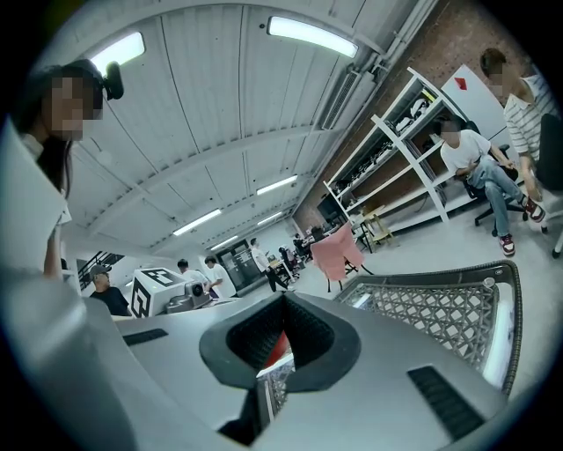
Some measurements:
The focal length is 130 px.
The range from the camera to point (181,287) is 0.15 meters.
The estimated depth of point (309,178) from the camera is 4.58 meters.
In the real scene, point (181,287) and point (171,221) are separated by 3.72 meters, point to point.
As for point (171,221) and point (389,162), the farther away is point (171,221).
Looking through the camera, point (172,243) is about 3.50 meters away.
